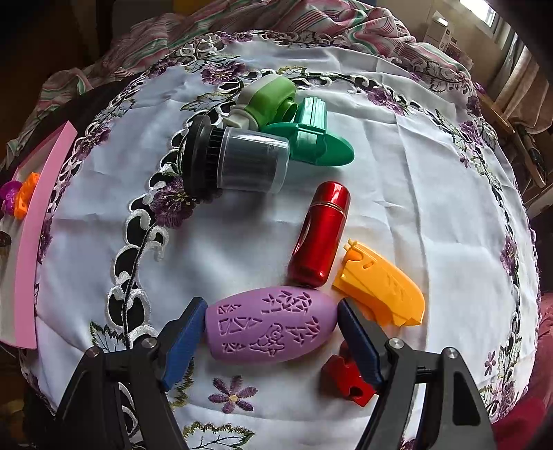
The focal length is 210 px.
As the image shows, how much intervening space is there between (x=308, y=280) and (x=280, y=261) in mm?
26

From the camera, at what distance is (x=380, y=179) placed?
0.167m

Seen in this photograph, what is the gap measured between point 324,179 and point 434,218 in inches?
4.49

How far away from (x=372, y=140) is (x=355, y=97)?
0.085 m

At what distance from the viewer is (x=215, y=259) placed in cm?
13.8

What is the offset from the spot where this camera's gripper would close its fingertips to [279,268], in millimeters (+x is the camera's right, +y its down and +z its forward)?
(4, -19, 8)

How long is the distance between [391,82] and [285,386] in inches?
15.54

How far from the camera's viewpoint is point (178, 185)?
0.513ft

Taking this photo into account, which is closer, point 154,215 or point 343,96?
point 154,215

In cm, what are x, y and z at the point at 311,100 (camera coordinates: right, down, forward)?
(3.5, -12.7, 15.8)

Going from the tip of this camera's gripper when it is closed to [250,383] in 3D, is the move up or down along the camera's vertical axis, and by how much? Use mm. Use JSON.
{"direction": "down", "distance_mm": 49}

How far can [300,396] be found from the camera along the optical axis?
10.6 cm

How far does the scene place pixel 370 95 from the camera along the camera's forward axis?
0.215 metres

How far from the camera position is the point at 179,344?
0.074m

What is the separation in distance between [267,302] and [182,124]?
0.635 feet

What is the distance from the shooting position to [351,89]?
0.709ft

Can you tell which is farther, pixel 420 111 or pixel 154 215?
pixel 420 111

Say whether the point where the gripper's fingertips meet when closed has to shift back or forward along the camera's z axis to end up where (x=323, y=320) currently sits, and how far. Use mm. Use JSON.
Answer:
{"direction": "back", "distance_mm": 25}

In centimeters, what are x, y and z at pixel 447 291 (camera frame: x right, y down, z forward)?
(14.9, 4.2, 13.1)

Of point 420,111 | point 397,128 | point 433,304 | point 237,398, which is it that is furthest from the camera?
point 420,111

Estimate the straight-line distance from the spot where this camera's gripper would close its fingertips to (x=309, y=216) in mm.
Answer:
58

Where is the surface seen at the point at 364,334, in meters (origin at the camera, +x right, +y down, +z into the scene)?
(0.040, 0.040, 0.080)

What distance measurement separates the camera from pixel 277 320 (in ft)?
0.335

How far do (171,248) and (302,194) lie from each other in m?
0.104

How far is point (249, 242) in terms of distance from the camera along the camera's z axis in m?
0.143

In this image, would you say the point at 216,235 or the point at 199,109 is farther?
the point at 199,109

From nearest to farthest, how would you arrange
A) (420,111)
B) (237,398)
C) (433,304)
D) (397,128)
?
(237,398) < (433,304) < (397,128) < (420,111)
